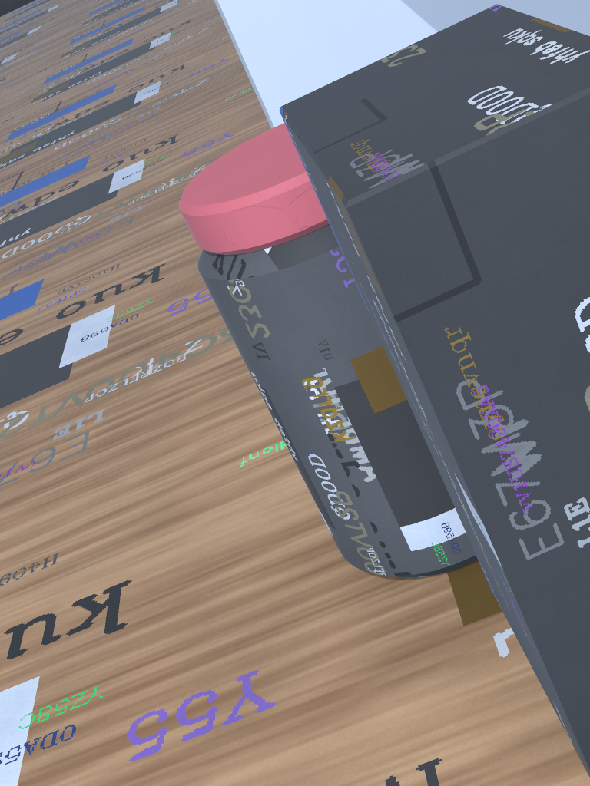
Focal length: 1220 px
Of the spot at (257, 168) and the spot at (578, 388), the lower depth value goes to the spot at (578, 388).
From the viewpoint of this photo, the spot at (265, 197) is 307mm away.
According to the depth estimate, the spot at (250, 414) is 511mm from the camera.
